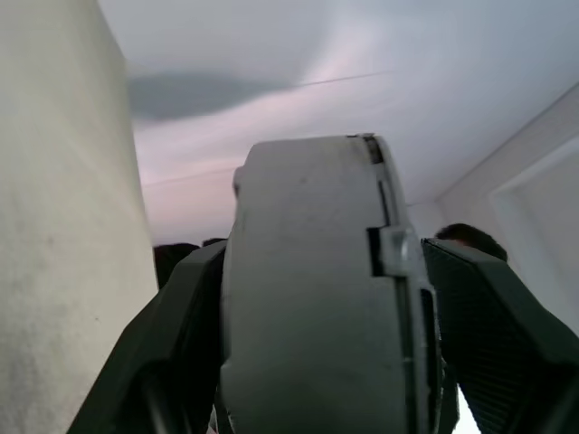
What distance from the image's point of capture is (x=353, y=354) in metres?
0.062

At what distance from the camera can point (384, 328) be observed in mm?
63

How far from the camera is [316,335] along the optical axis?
0.063 metres

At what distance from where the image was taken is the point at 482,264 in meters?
0.073

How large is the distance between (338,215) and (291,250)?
1.2 cm

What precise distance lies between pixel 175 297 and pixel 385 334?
40mm

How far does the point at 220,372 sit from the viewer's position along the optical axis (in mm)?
65

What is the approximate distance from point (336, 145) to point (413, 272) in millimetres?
36

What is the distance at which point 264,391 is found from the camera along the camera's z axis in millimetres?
61

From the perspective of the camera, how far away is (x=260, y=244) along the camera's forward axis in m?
0.070

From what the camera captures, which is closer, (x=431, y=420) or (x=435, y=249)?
(x=431, y=420)

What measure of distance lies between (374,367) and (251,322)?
0.076 ft

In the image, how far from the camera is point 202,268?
0.077 metres

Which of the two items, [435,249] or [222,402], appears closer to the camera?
[222,402]

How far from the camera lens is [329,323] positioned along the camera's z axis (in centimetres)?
6.4

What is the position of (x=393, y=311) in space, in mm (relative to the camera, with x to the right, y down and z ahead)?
(19, 17, 64)

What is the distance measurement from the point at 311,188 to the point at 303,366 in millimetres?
37

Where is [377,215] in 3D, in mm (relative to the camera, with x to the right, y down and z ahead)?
(18, -1, 72)

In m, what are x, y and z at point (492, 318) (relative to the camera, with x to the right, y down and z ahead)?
(0.037, 0.018, 0.064)
